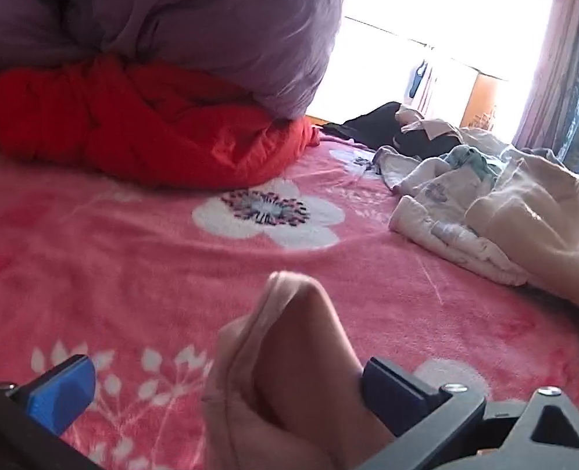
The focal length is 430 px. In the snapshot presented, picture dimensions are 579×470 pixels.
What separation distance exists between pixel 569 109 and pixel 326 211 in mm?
2085

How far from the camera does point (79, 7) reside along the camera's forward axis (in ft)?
1.764

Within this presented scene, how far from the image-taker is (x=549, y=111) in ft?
6.517

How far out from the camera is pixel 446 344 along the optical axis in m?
0.398

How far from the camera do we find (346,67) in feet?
10.703

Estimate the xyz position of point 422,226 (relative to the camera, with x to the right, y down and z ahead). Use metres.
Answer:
(0.188, -0.014, 0.594)

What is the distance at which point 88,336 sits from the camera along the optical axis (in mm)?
274

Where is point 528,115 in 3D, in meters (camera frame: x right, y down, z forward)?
(1.315, -0.654, 2.036)

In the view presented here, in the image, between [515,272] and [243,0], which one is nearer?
[243,0]

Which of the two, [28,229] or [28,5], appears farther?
[28,5]

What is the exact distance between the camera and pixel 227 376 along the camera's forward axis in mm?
144

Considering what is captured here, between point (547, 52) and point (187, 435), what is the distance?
2.495m

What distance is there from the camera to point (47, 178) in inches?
17.43

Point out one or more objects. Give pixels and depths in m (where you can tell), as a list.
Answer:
- sweatshirt (285, 379)
- red quilt (146, 124): 0.491 m

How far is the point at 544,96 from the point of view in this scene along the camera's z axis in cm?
197.8

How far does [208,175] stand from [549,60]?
2.251 m

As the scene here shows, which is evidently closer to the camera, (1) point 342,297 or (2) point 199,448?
(2) point 199,448

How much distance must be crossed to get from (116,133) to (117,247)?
179 mm
